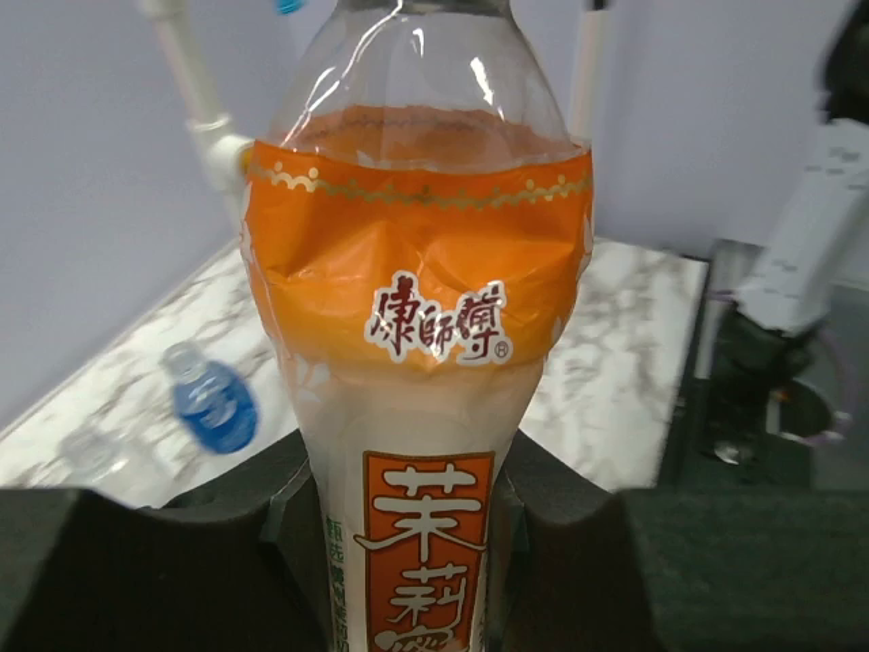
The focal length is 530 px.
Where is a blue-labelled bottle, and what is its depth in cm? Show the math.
Position in the image: (212, 401)
Edges: (181, 419), (235, 373)
Size in pixels = sqrt((235 - 181)^2 + (419 - 373)^2) = 71 px
Physical size: about 5.8 cm
Distance = focal length * physical size / size in pixels = 530 * 5.8 / 71 = 43.3 cm
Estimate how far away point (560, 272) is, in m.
0.077
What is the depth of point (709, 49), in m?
0.664
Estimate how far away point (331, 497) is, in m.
0.075
